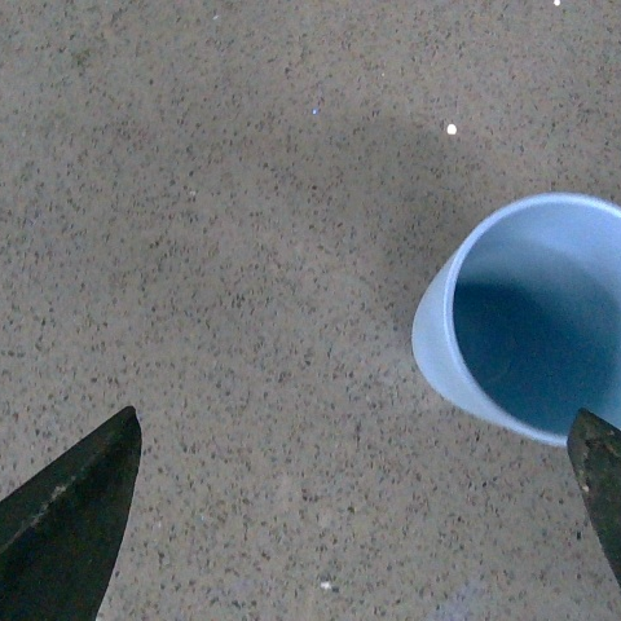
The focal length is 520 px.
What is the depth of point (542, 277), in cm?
21.5
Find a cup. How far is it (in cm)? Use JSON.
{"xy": [558, 313], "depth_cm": 21.9}
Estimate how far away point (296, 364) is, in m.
0.255
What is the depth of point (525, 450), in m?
0.249
